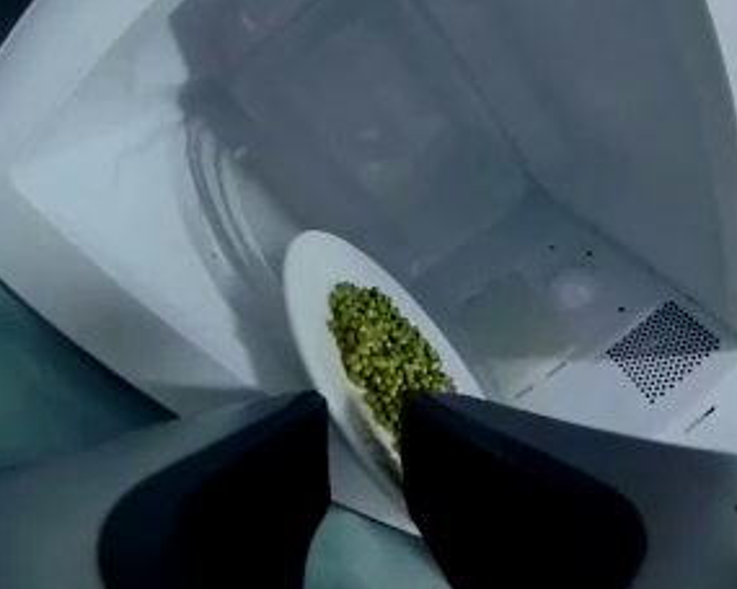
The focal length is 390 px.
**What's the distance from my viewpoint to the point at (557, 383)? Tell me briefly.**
The point at (557, 383) is at a depth of 25.3 cm.

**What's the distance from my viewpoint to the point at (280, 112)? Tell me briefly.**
The point at (280, 112) is at a depth of 31.6 cm.

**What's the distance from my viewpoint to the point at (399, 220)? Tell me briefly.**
The point at (399, 220) is at a depth of 39.4 cm.

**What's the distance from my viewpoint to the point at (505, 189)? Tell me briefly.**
The point at (505, 189) is at a depth of 38.1 cm.

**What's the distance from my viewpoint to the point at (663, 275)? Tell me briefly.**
The point at (663, 275) is at a depth of 23.1 cm.

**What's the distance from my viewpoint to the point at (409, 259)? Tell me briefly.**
The point at (409, 259) is at a depth of 41.8 cm.

